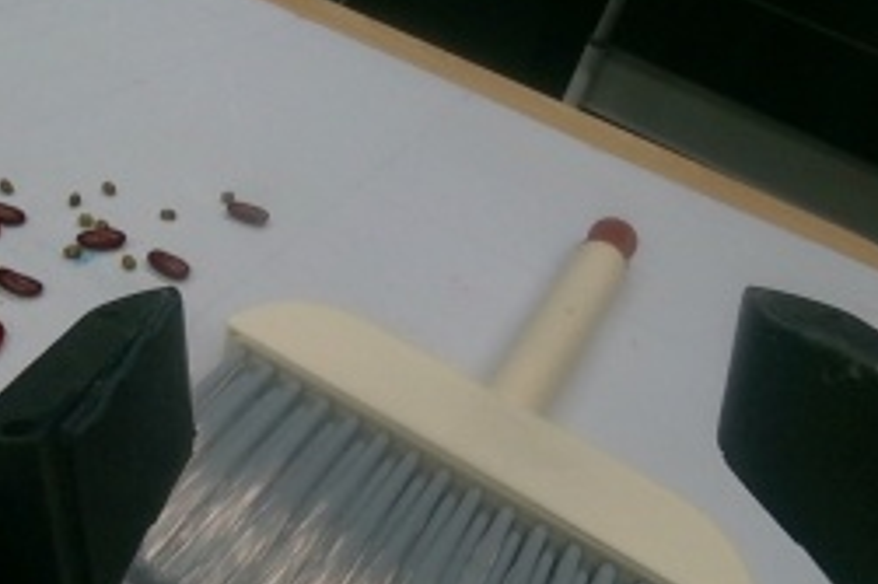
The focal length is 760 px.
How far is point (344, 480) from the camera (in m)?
0.20
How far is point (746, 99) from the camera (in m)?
1.58
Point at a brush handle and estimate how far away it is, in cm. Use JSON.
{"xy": [529, 375], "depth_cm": 25.9}
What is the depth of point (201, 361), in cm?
23.4
